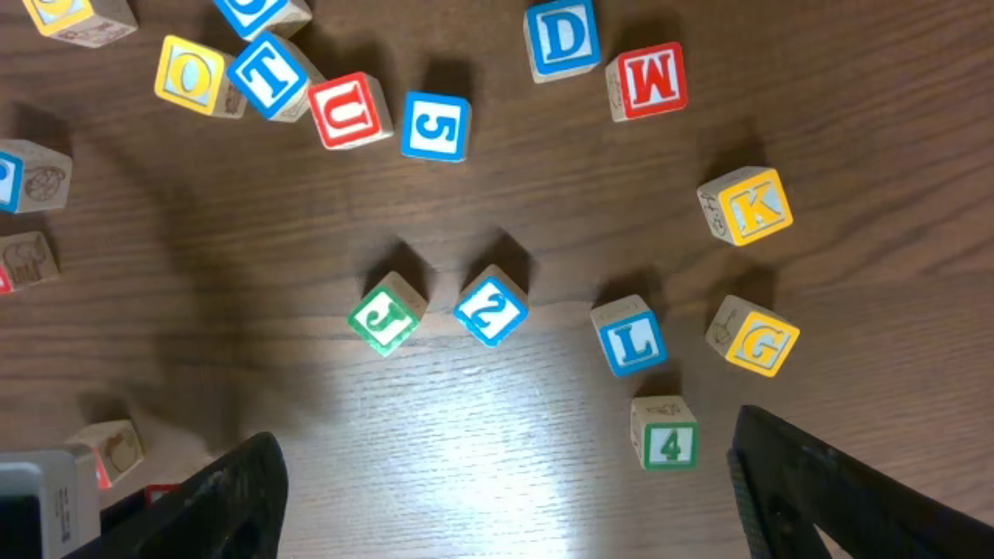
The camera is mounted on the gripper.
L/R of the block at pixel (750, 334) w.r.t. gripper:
right
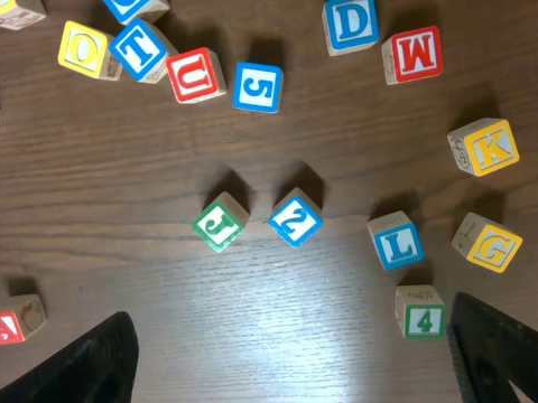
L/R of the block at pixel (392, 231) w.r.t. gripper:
right
